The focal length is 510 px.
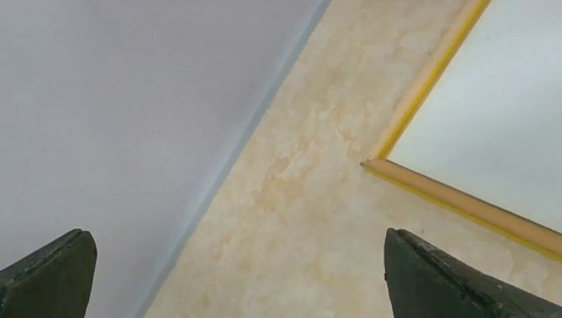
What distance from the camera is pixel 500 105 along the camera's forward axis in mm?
543

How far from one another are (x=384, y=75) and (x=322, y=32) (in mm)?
152

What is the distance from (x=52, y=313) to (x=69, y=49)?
52.8 cm

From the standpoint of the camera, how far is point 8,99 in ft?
1.78

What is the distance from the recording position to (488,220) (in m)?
0.48

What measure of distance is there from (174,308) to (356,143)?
1.057ft

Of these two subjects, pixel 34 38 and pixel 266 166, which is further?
pixel 266 166

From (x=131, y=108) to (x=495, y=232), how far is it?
0.44 metres

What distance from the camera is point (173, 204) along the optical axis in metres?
0.72

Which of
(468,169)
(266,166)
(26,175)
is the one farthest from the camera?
(266,166)

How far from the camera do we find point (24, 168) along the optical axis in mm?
570

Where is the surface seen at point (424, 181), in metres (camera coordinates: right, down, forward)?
(0.147, 0.024, 0.539)

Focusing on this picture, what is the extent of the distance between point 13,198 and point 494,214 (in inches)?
20.42

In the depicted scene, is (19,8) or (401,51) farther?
(401,51)

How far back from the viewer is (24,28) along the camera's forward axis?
1.758 feet

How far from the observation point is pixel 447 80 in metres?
0.59

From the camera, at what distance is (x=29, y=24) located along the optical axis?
1.771ft

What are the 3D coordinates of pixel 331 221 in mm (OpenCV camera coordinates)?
(57, 72, 592)

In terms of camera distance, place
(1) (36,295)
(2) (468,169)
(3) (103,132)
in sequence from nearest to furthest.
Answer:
(1) (36,295), (2) (468,169), (3) (103,132)

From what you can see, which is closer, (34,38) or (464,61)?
(34,38)

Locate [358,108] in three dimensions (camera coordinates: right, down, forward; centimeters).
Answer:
(9.5, -6.3, 65.0)

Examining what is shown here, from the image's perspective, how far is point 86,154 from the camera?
615 mm

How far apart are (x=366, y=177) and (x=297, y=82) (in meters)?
0.21
